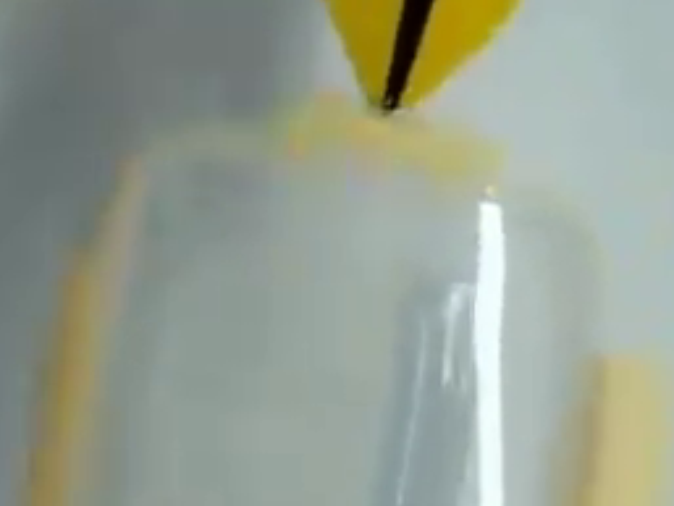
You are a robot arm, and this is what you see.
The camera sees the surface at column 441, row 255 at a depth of 213 millimeters.
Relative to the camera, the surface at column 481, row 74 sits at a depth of 241 millimeters.
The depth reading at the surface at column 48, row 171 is 202 millimeters.
